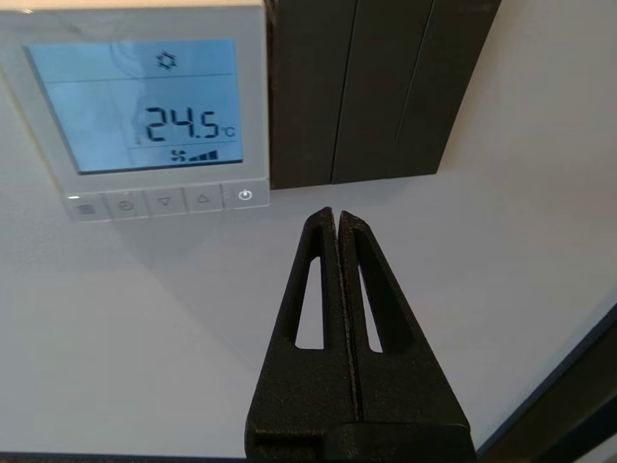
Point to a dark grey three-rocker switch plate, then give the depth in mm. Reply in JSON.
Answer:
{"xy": [366, 96], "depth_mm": 169}

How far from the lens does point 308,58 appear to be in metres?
0.153

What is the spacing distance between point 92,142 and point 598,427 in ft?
2.872

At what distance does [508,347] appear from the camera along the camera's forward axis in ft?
1.213

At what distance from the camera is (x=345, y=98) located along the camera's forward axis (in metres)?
0.168

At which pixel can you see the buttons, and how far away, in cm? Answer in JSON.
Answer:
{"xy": [164, 202], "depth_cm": 17.8}

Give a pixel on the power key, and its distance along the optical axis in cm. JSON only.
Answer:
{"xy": [245, 195], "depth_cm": 18.5}

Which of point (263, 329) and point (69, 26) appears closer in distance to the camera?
point (69, 26)

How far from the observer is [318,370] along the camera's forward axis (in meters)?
0.079

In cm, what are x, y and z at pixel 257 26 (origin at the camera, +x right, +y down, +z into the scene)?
(-1.7, -6.7, 13.6)

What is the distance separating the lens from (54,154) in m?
0.153

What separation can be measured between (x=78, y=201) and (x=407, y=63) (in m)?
0.143

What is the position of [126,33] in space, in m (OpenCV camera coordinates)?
(-0.056, -0.061, 0.128)

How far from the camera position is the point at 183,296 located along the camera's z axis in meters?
0.243

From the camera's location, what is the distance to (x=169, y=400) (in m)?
0.315

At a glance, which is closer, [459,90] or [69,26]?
[69,26]

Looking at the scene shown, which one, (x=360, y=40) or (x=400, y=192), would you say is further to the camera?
(x=400, y=192)

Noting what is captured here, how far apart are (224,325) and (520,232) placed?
0.194 metres

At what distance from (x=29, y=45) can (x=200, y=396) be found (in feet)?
0.879

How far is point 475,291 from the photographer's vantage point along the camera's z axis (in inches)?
11.64
